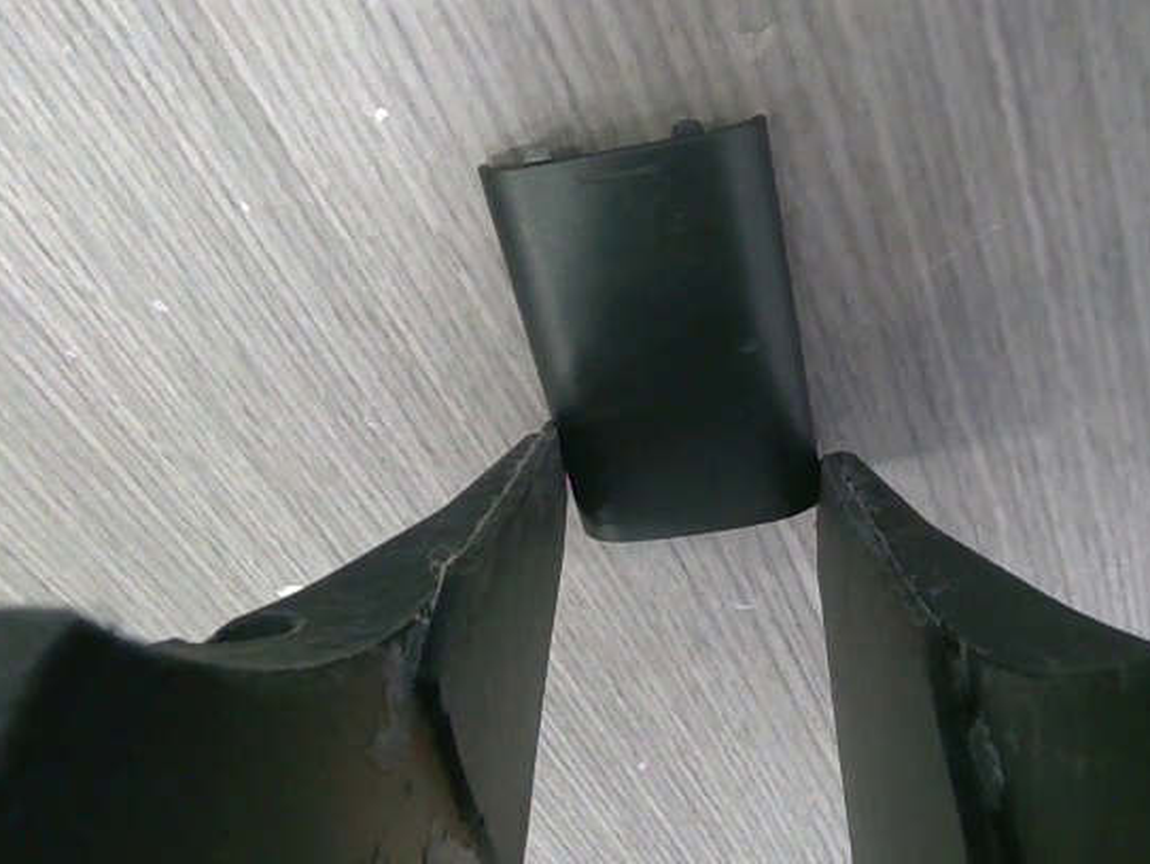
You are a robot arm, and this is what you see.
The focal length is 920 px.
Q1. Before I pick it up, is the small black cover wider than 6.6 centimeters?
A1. No.

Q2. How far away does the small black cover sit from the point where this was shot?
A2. 13.0 centimeters.

